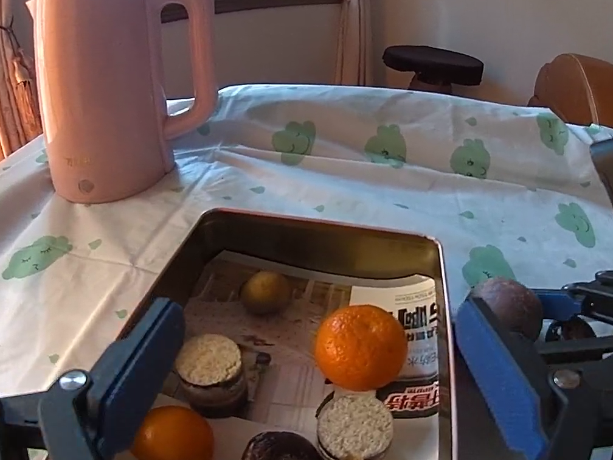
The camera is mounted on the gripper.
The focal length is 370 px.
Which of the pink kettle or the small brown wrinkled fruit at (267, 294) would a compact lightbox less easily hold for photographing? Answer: The pink kettle.
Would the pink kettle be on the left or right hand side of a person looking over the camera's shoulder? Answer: Left.
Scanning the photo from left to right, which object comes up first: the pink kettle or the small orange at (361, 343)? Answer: The pink kettle.
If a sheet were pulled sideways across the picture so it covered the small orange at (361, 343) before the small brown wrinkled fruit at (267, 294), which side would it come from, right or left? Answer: Right.
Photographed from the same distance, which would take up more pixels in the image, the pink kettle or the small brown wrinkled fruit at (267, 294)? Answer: The pink kettle.
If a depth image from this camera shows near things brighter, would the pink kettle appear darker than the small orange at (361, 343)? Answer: Yes.
